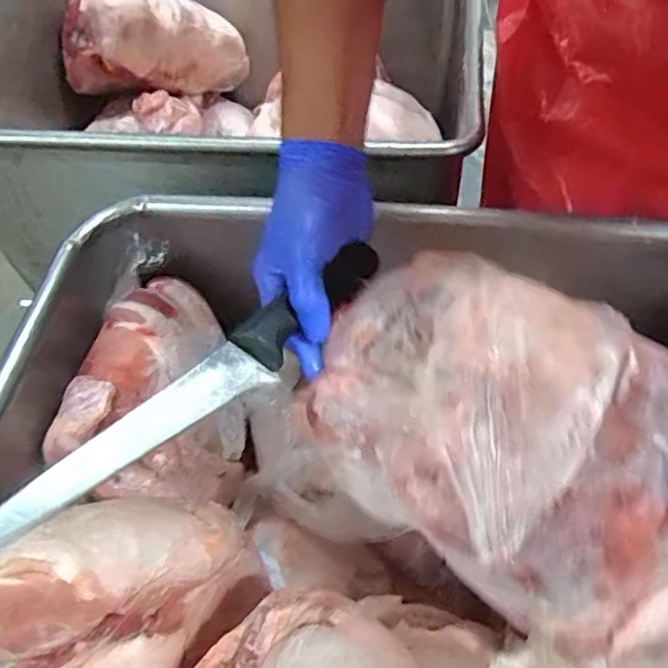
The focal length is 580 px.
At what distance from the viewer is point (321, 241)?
39.5 centimetres

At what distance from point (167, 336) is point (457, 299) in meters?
0.317

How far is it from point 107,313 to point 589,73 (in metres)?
0.482

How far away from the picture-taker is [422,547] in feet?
2.451

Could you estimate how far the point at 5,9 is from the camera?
0.801 meters

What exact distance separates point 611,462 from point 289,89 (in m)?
0.316

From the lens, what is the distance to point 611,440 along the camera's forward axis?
0.290 meters

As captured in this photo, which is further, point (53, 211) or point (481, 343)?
point (53, 211)

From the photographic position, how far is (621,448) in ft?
0.942

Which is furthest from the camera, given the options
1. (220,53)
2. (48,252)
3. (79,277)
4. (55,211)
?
(220,53)

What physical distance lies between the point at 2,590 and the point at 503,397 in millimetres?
343

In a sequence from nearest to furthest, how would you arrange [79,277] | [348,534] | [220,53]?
1. [79,277]
2. [348,534]
3. [220,53]

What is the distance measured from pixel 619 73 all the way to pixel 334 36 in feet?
0.748

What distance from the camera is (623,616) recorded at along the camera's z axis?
1.081ft

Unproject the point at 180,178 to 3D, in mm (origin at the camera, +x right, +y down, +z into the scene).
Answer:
(-167, -170, 648)

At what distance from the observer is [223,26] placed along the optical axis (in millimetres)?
1022

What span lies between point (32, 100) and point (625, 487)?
0.928 meters

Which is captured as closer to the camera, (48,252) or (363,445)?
(363,445)

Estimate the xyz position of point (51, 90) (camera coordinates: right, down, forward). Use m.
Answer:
(-0.425, -0.366, 0.905)

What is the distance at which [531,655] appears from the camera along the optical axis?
15.79 inches

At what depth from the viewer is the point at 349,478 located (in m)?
0.370

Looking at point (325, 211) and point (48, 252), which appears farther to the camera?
point (48, 252)

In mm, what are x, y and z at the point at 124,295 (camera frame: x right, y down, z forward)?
(-207, -37, 581)
